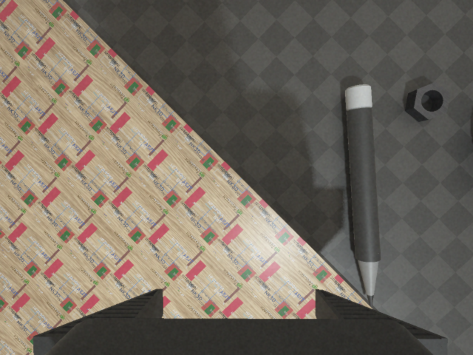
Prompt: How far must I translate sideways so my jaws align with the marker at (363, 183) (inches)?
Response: 2.9in right

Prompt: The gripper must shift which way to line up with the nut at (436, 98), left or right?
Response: right

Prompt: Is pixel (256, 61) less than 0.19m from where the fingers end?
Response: yes

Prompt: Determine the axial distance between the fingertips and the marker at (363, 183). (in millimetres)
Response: around 11mm

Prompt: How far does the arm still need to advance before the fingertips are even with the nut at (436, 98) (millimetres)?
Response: around 18mm

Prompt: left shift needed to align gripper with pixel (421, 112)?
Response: no

